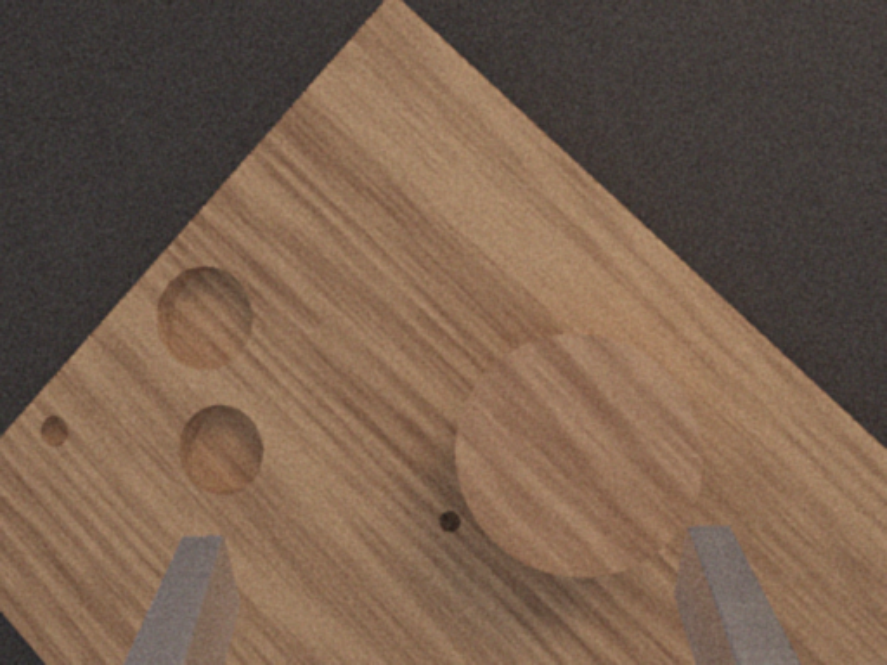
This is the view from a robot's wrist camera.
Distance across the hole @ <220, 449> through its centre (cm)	2.3
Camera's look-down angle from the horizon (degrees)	80
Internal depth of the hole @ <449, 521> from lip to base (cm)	0.6
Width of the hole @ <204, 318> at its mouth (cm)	2.6
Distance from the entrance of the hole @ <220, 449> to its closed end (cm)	0.9
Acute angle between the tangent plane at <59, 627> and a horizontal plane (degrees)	0
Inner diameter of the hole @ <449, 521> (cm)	0.5
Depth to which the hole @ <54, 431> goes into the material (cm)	0.5
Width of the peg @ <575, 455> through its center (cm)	4.7
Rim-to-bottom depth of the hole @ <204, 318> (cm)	0.8
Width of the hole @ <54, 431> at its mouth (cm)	0.8
